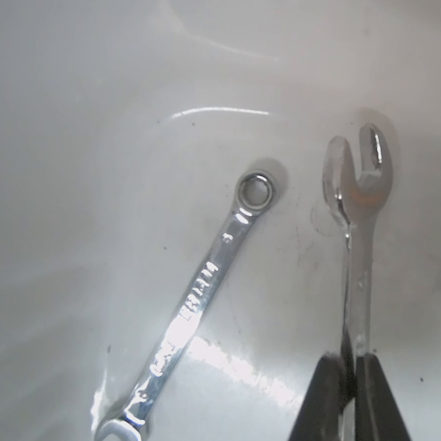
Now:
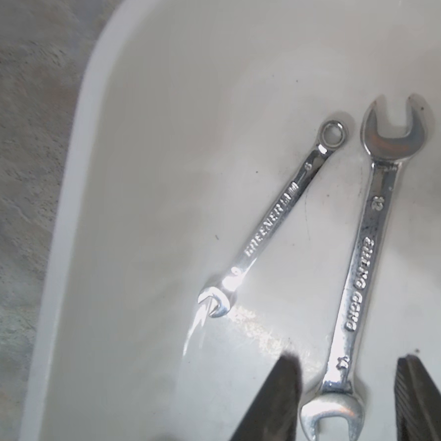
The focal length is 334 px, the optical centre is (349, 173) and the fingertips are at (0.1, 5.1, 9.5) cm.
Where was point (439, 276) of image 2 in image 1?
[417, 360]
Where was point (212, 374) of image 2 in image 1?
out of view
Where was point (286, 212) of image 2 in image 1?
[207, 303]
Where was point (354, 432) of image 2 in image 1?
out of view
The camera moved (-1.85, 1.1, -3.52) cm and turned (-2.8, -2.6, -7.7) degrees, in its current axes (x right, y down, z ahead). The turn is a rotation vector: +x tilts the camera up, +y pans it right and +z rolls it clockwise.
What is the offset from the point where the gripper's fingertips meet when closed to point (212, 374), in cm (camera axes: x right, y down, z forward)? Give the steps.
In image 1: out of view, so can't triangulate
Estimated depth ≈ 15.5 cm
Right of the camera ≈ -6.4 cm
Down from the camera ≈ 8.7 cm
From the fingertips = (right, down, depth) - fingertips = (-6.4, 8.7, 15.5) - (0.1, 5.1, 9.5) = (-6.5, 3.6, 6.0) cm
Between the fingers? no
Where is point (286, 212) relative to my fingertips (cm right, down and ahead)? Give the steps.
In image 1: (207, 303)
Lens distortion: small
Corrected for the turn = (207, 303) rotated by (2.8, 2.6, 7.7) degrees = (212, 264)
Shift in x = 212 - 286 = -74 px
Pixels from centre = 212 - 349 = -137 px
Depth = (focal length * move right - pixels from centre * move ahead) / shift = (334 * (-1.85) - (-137) * (-3.52)) / (-74) = (-617.9 - 482.24) / (-74) = -1100.14 / (-74) = 14.9 cm
Right of the camera = (x - centre x) * depth / focal length = (286 - 349) * 14.9 / 334 = -2.8 cm
Down from the camera = (y - centre y) * depth / focal length = (212 - 173) * 14.9 / 334 = 1.7 cm
From the fingertips = (right, down, depth) - fingertips = (-2.8, 1.7, 14.9) - (0.1, 5.1, 9.5) = (-2.9, -3.4, 5.4) cm
Between the fingers? no
